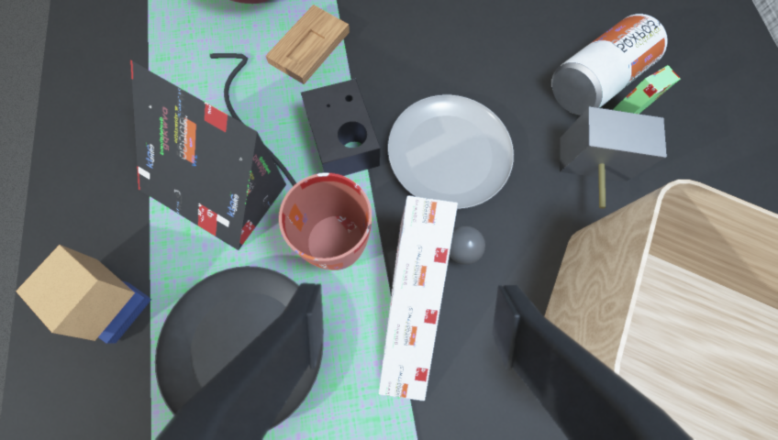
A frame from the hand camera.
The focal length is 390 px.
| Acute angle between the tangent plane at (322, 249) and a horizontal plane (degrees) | 0 deg |
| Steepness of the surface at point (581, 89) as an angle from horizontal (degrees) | 90 deg |
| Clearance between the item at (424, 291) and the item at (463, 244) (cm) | 0.5 centimetres |
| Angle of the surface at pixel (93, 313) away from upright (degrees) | 18 deg |
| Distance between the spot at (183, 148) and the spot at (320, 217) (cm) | 14.5 centimetres |
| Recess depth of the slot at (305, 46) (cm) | 0.4 centimetres |
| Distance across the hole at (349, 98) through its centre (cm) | 0.8 centimetres |
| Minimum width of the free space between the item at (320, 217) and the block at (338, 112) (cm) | 3.6 centimetres |
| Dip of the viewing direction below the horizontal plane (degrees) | 73 deg |
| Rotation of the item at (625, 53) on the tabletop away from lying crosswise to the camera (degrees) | 39 deg |
